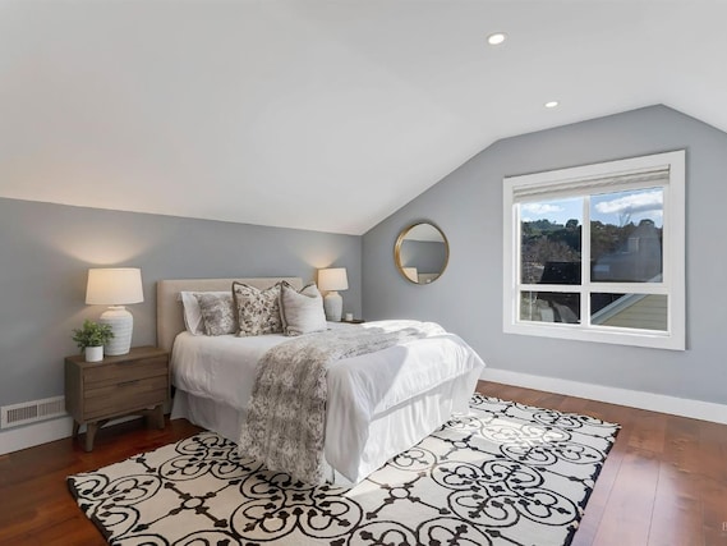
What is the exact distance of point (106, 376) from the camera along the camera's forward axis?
2657 mm

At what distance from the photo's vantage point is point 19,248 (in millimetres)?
2652

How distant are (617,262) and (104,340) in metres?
4.36

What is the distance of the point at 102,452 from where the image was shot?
2.59 metres

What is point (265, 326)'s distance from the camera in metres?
3.28

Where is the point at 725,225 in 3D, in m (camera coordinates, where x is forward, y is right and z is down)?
(3.19, 2.89, -0.38)

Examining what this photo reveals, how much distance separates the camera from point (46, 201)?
9.07 feet

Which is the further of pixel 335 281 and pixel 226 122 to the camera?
pixel 335 281

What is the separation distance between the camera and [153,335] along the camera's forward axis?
3321 mm

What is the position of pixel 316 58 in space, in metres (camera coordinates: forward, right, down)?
(2.55, -0.31, -1.39)

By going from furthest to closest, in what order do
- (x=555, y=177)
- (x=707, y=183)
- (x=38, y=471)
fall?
(x=555, y=177), (x=707, y=183), (x=38, y=471)

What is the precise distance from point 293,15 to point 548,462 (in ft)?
10.1

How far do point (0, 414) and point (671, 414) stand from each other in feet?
16.7

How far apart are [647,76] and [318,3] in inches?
96.5

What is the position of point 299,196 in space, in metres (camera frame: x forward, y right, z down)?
(4.08, -0.67, -0.80)

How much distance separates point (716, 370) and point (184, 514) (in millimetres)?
3979

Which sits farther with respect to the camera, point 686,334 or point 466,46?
point 686,334

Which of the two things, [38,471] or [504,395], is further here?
[504,395]

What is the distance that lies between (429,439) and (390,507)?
2.92 feet

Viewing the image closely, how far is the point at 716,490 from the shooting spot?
2188 mm

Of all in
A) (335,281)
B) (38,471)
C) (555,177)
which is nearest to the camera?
(38,471)

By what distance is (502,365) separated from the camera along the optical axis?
432cm

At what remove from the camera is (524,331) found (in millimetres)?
4167
